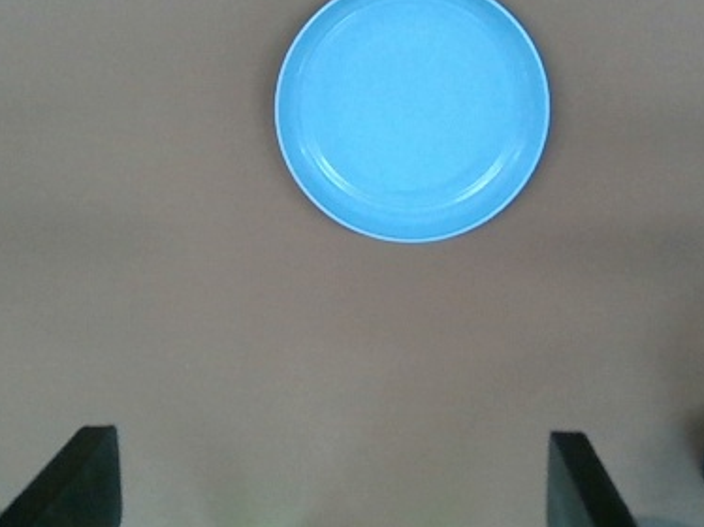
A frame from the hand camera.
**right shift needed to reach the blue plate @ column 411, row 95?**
Yes.

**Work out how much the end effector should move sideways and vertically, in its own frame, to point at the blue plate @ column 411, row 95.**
31 mm to the right / 81 mm up.

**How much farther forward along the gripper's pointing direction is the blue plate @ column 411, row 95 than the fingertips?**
Approx. 389 mm.

